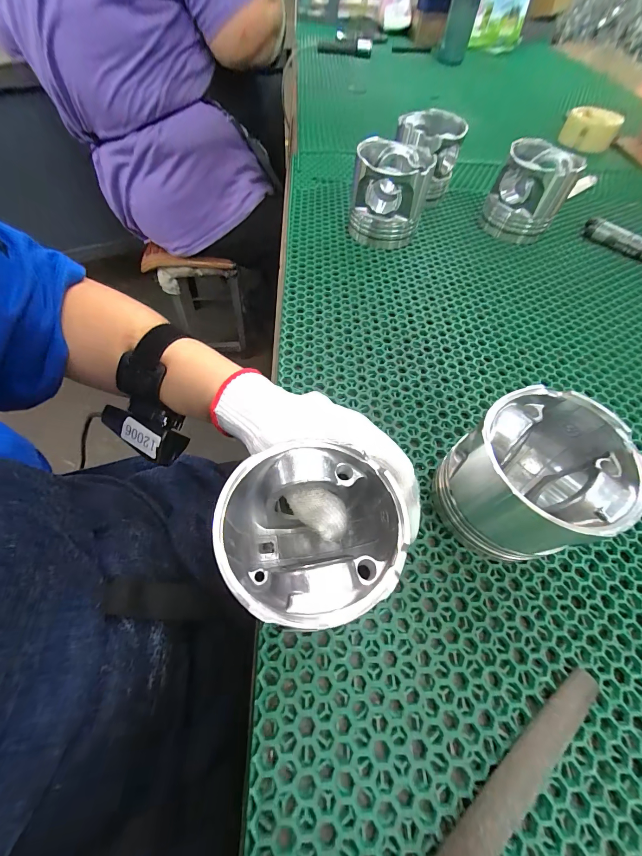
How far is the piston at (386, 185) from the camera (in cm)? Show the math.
Edges: (398, 141), (371, 247)
Actual span ≈ 14.3 cm
Span in pixels = sqrt((398 - 371)^2 + (247 - 141)^2) = 109 px
Focal length ≈ 320 px
Distance from the camera = focal length * actual span / span in pixels = 320 * 14.3 / 109 = 42.0 cm
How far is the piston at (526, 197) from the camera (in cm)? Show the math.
Edges: (553, 144), (507, 242)
Actual span ≈ 15.2 cm
Span in pixels = sqrt((553 - 507)^2 + (242 - 144)^2) = 108 px
Distance from the camera = focal length * actual span / span in pixels = 320 * 15.2 / 108 = 45.0 cm
